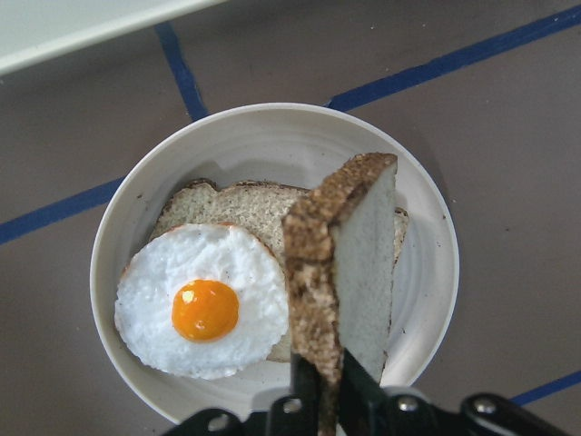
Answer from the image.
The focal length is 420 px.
distance camera to the spot at pixel (272,408) - 11.3 centimetres.
the spot at pixel (532,262) farther than the spot at pixel (241,262) by - 5.1 centimetres.
the spot at pixel (272,408) to the spot at pixel (507,126) dist - 21.4 centimetres.
